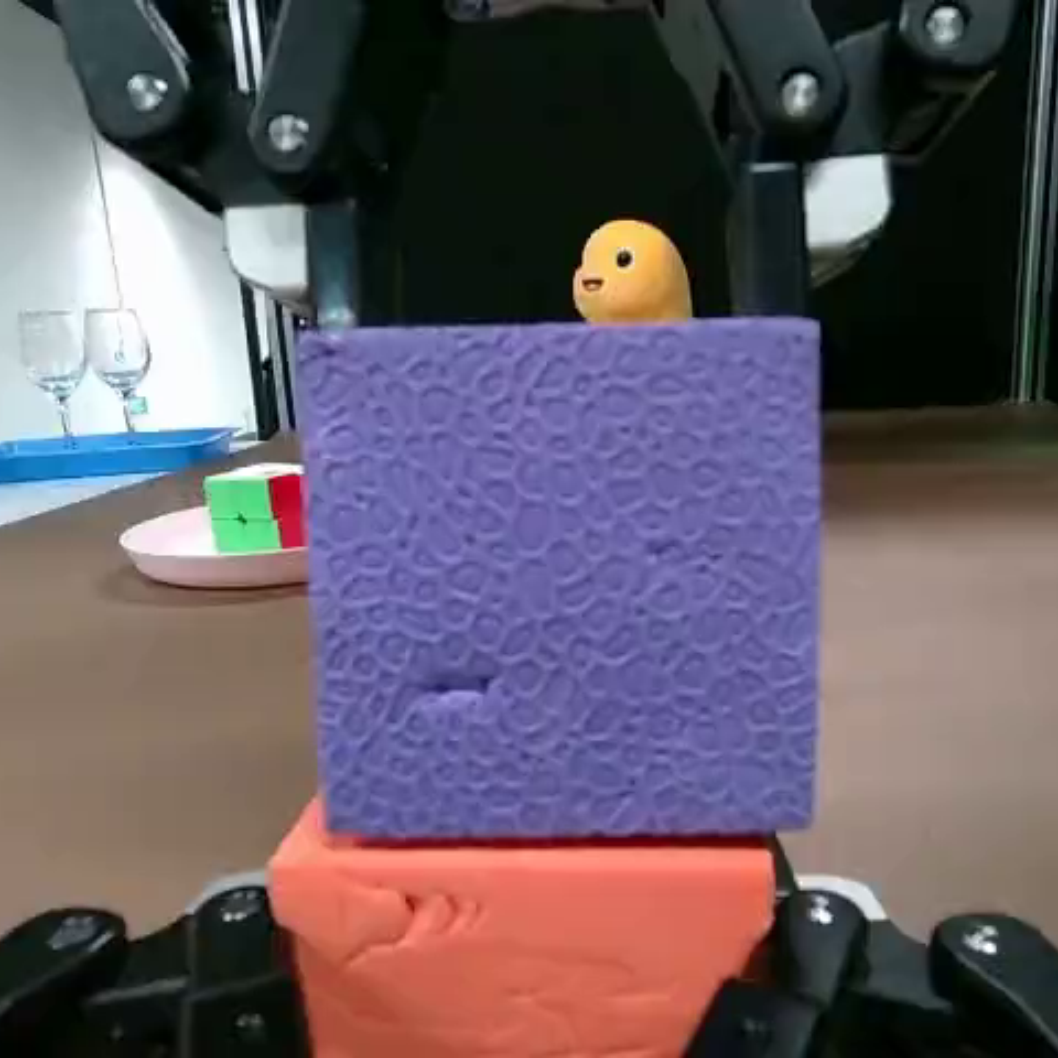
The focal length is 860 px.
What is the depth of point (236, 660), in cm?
35.2
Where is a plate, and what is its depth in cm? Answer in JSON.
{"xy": [186, 567], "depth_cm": 45.4}
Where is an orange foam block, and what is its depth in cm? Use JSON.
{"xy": [435, 948], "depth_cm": 10.0}
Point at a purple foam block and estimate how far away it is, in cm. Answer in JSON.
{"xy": [567, 516], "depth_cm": 9.0}
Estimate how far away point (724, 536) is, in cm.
9.1
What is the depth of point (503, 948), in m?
0.099
